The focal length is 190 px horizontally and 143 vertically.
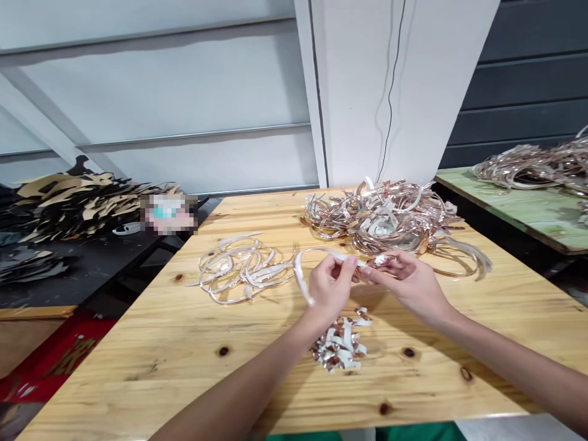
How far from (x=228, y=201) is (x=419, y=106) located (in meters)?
0.795

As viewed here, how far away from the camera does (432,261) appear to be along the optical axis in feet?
1.240

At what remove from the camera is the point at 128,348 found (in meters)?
0.339

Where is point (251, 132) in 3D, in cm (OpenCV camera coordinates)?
(-15.2, -43.5, 74.8)

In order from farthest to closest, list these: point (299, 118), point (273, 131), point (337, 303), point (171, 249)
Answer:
point (171, 249)
point (273, 131)
point (299, 118)
point (337, 303)

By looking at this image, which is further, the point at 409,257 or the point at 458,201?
the point at 458,201

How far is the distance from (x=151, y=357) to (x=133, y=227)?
1.613 feet

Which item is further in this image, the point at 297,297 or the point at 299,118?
the point at 299,118

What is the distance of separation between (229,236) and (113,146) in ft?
2.245

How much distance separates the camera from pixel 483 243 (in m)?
0.396

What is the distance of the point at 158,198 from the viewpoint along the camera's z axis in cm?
69.8

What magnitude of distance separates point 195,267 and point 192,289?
0.080 metres

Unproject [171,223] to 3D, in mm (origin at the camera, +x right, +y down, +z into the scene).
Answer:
(-336, 14, 589)

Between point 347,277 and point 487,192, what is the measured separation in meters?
0.653

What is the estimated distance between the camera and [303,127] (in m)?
0.682

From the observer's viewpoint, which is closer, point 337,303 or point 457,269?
point 337,303

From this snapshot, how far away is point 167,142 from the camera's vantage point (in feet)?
2.659

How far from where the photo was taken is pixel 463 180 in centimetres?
64.9

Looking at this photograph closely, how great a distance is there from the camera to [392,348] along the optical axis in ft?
0.834

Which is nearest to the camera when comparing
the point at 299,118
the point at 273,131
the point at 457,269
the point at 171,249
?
the point at 457,269

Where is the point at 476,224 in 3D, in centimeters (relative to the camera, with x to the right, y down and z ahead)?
(72.2, 2.4, 67.9)

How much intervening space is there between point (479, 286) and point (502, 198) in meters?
0.440

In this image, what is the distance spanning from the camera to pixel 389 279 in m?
0.250
